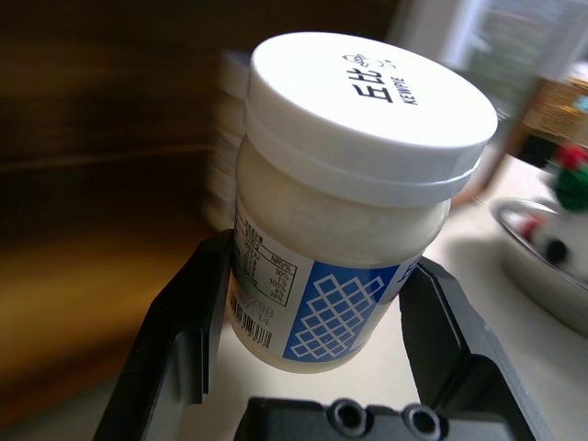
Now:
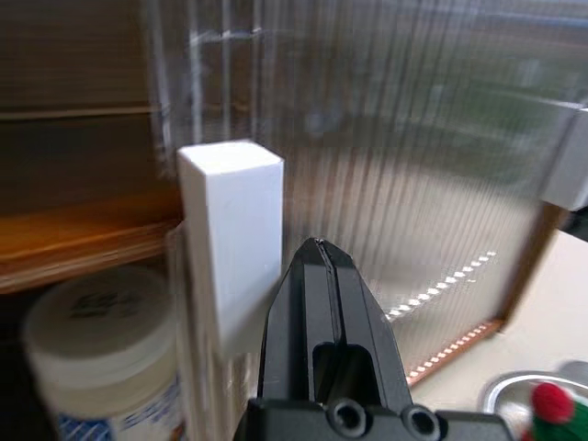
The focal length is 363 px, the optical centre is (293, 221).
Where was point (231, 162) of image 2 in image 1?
out of view
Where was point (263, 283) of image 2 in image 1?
out of view
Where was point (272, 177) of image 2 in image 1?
out of view
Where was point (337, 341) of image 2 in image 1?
on the gripper
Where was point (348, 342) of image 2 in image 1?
on the gripper
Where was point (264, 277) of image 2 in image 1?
out of view
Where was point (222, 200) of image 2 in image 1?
out of view
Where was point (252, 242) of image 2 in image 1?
out of view
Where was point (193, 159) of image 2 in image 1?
out of view
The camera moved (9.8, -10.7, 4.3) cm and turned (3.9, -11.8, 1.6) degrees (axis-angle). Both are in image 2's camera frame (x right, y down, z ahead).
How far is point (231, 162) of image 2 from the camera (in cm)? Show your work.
Same point in image 1: out of view, so can't triangulate
Depth ≈ 7.6 cm
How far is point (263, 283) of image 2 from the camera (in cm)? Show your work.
Same point in image 1: out of view, so can't triangulate
Depth ≈ 8.8 cm
